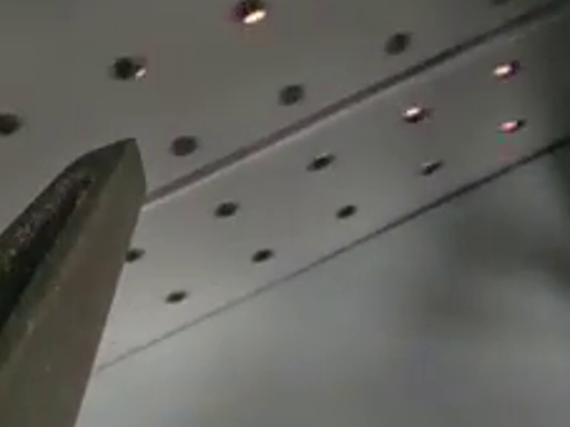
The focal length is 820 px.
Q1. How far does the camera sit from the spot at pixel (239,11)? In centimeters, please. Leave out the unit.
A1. 15.2

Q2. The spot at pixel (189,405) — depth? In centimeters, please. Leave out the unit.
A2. 21.2

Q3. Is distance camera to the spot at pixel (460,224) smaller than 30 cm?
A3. yes

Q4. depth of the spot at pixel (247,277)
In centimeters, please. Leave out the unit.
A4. 21.6

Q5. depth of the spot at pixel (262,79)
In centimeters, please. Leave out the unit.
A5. 16.7

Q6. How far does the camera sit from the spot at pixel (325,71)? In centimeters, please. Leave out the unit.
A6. 17.0

